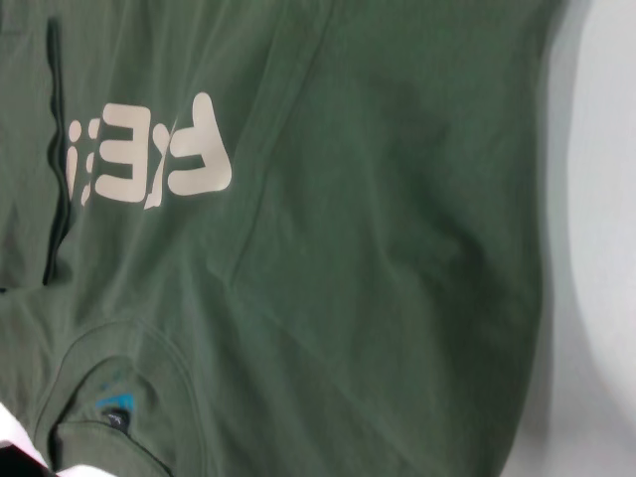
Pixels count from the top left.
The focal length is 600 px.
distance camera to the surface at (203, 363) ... 27.9 centimetres
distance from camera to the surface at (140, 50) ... 33.1 centimetres
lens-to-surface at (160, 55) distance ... 31.9 centimetres
